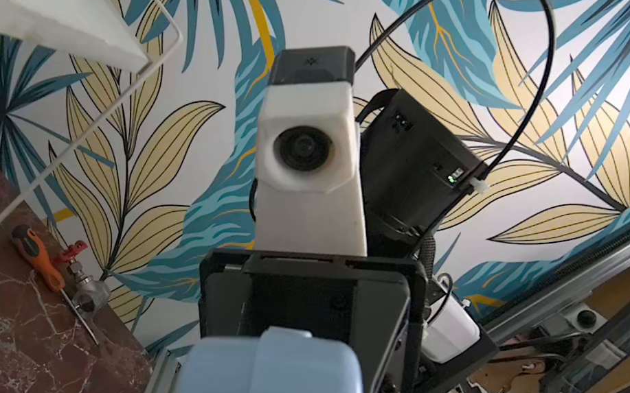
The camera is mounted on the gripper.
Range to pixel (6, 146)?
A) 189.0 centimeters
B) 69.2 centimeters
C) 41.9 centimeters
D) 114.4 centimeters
B
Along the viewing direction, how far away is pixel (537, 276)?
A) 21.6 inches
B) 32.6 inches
B
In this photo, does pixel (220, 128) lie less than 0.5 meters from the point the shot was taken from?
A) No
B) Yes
A
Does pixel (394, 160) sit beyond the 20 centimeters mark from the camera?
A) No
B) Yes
B
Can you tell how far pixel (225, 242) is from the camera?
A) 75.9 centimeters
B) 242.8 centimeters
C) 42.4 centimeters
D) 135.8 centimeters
A
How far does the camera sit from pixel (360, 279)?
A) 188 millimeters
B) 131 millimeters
A
